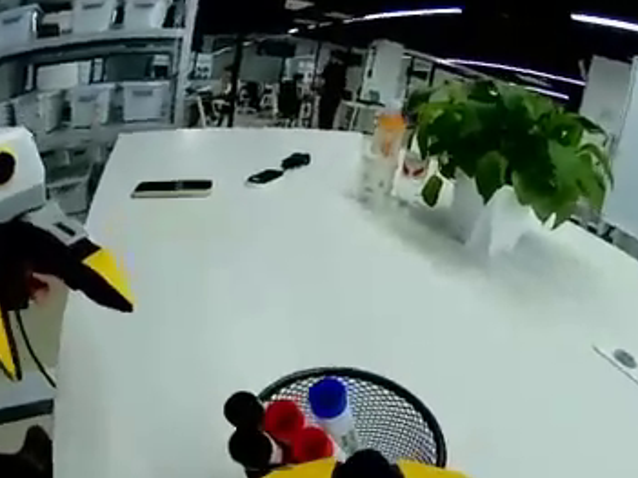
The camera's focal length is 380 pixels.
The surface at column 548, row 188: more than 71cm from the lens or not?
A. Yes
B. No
B. No
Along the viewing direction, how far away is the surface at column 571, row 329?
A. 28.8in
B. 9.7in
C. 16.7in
C. 16.7in
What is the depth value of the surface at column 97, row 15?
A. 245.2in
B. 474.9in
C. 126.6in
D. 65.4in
D. 65.4in
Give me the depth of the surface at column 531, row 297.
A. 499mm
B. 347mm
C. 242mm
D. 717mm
A. 499mm
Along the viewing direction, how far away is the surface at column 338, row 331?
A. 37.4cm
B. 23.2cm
A. 37.4cm
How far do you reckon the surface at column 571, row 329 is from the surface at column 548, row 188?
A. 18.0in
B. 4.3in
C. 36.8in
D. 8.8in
D. 8.8in
